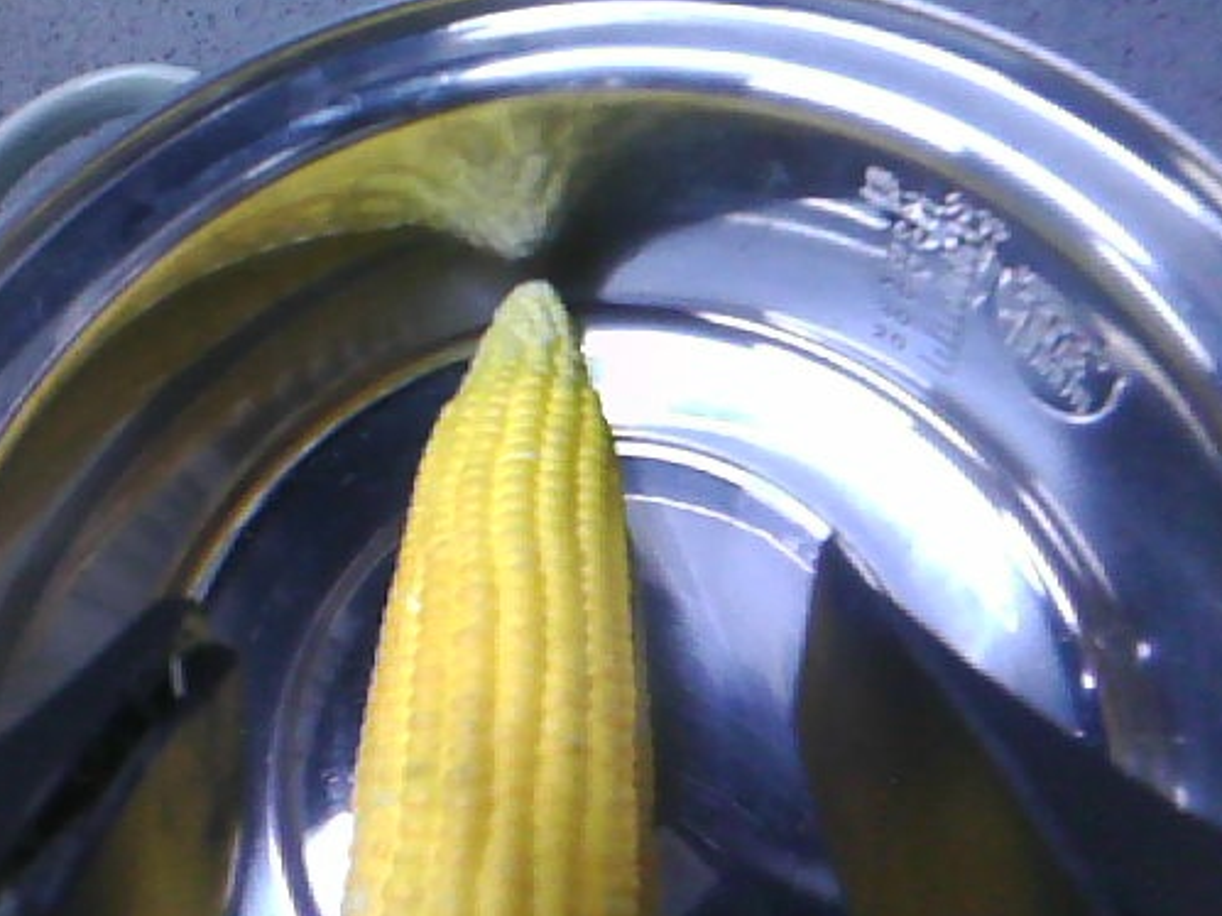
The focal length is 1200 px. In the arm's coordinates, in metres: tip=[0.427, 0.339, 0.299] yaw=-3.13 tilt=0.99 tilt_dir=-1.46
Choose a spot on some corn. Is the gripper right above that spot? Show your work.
Corn: at (503, 755)
Spot straight below the gripper: (608, 872)
Offset right in the picture ≈ -0.015 m
Offset up in the picture ≈ 0.016 m
Picture right, in the arm's axes = (cos(yaw), sin(yaw)) = (cos(-3.13), sin(-3.13)) = (-1.000, -0.012)
Picture up, in the arm's axes = (-sin(yaw), cos(yaw)) = (0.012, -1.000)
Move = offset right × picture right + offset up × picture up = -0.015 × (-1.000, -0.012) + 0.016 × (0.012, -1.000) = (0.015, -0.016) m
Goal = tip + move = (0.427, 0.339) + (0.015, -0.016) = (0.442, 0.323) m
Length of the move = √(0.015² + (-0.016)²) = 0.022 m
Lined up (within 0.02 m)? 0.022 ≥ 0.02, so no
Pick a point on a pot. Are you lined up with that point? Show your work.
Pot: at (917, 300)
Spot straight below the gripper: (608, 872)
Offset right in the picture ≈ 0.065 m
Offset up in the picture ≈ 0.095 m
Picture right, in the arm's axes = (cos(yaw), sin(yaw)) = (cos(-3.13), sin(-3.13)) = (-1.000, -0.012)
Picture up, in the arm's axes = (-sin(yaw), cos(yaw)) = (0.012, -1.000)
Move = offset right × picture right + offset up × picture up = 0.065 × (-1.000, -0.012) + 0.095 × (0.012, -1.000) = (-0.064, -0.096) m
Goal = tip + move = (0.427, 0.339) + (-0.064, -0.096) = (0.363, 0.243) m
Length of the move = √((-0.064)² + (-0.096)²) = 0.115 m
Lined up (within 0.02 m)? 0.115 ≥ 0.02, so no
